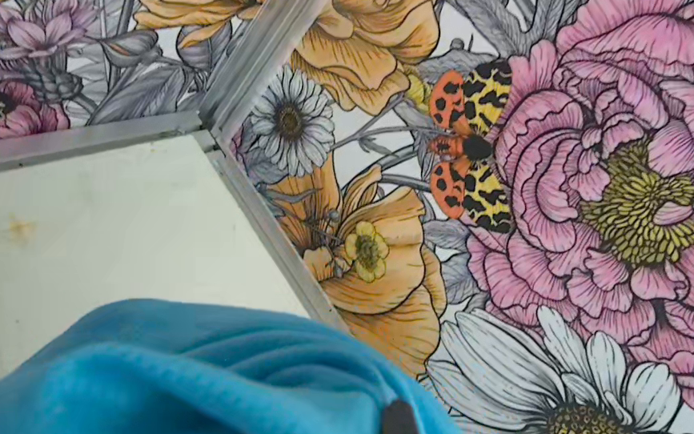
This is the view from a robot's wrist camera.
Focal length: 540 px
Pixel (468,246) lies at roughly 0.546m from the camera.
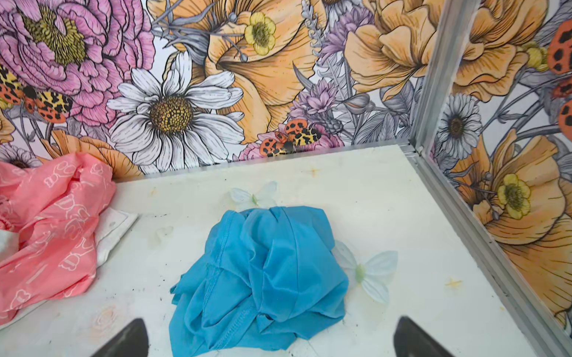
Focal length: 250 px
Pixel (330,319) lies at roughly 0.324m from the camera.
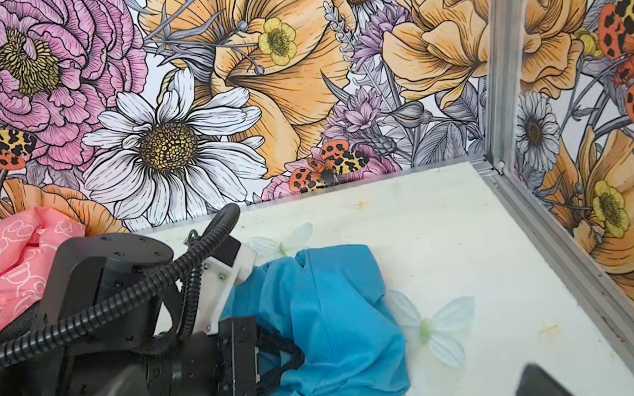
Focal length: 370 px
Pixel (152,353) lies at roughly 0.268m from the camera.
